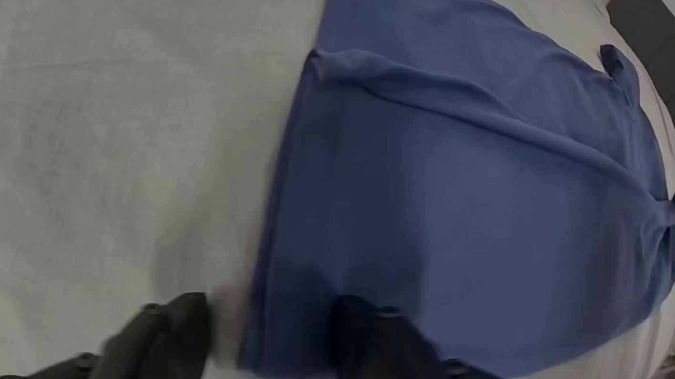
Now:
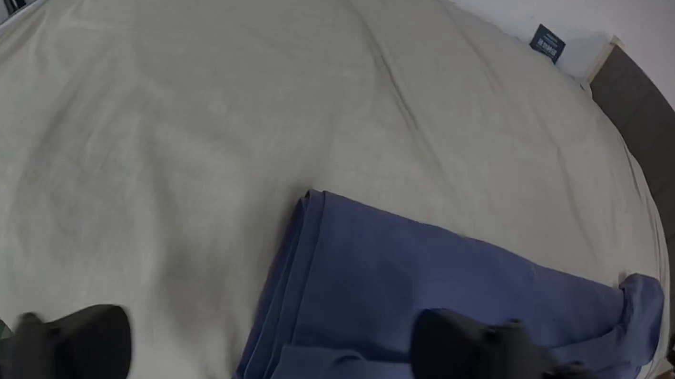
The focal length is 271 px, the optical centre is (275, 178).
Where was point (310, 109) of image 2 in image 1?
[241, 187]
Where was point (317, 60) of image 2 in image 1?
[254, 45]
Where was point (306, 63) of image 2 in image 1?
[231, 60]
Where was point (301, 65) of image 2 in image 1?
[221, 68]
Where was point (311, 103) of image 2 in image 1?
[242, 168]
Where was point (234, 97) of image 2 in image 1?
[106, 189]
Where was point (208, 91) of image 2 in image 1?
[70, 183]
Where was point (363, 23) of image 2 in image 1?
out of view
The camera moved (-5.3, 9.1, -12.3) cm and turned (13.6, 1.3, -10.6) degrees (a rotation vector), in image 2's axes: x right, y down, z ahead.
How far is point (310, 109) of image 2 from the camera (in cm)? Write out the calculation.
In image 1: (241, 187)
Lens distortion: small
Corrected for the turn = (241, 187) rotated by (-13.6, -1.3, 10.6) degrees = (226, 246)
Parallax in y = 246 - 109 = 137 px
Pixels from centre = 246 - 178 = 68 px
Depth = (focal length * move down - pixels from centre * move ahead) / parallax = (271 * 9.1 - 68 * (-12.3)) / 137 = (2466.1 - (-836.4)) / 137 = 3302.5 / 137 = 24.1 cm
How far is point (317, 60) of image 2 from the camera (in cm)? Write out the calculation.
In image 1: (254, 45)
Lens distortion: too large to triangulate
Depth by eye ≈ 28.4 cm
